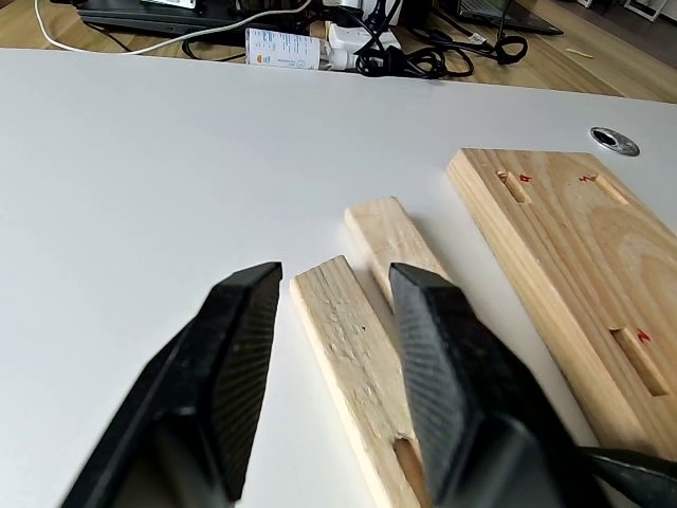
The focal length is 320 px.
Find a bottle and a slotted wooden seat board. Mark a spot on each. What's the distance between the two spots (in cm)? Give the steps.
Bottle: at (269, 48), depth ~ 37.1 cm
Slotted wooden seat board: at (586, 254), depth ~ 21.7 cm
Offset across the image ~ 34.5 cm
Depth offset = 37.1 - 21.7 = 15.4 cm
Distance = sqrt(offset across the image**2 + depth offset**2) = sqrt(34.5**2 + 15.4**2) = 37.8 cm
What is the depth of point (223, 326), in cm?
6.5
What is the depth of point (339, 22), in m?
0.450
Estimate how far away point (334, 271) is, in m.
0.186
